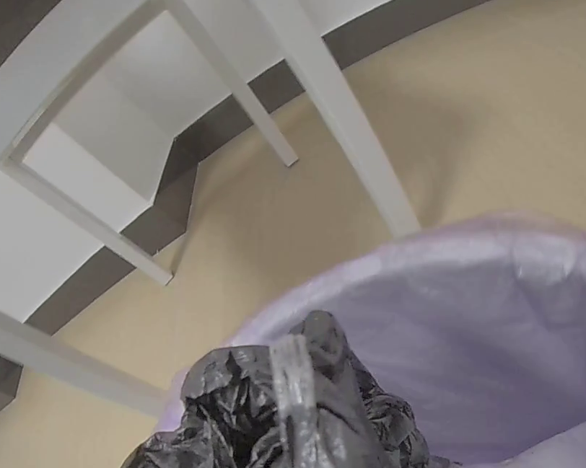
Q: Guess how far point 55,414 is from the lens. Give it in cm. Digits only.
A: 71.2
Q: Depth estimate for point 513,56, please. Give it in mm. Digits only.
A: 593
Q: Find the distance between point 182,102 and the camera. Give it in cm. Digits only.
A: 91.3
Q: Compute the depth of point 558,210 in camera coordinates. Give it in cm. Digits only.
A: 35.9
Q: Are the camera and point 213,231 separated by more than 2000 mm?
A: No
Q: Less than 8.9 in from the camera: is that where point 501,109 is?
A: No
